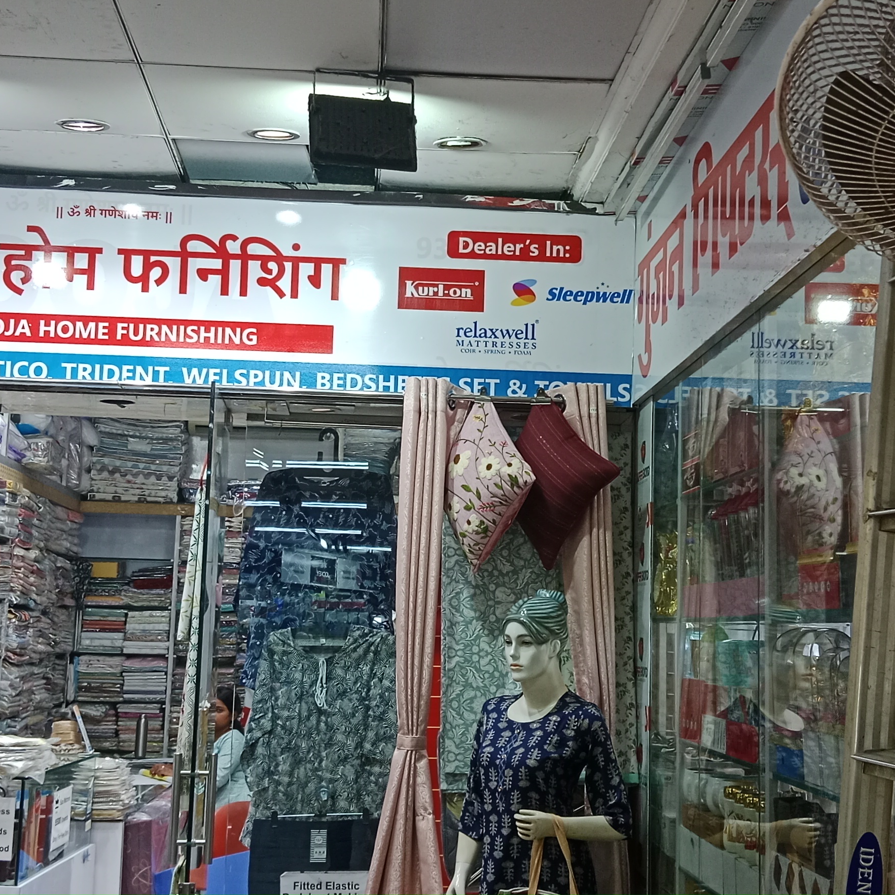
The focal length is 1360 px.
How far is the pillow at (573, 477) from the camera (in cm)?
416.4
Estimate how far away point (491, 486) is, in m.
4.08
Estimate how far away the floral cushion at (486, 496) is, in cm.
413.2
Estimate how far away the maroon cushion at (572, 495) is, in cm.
416.4
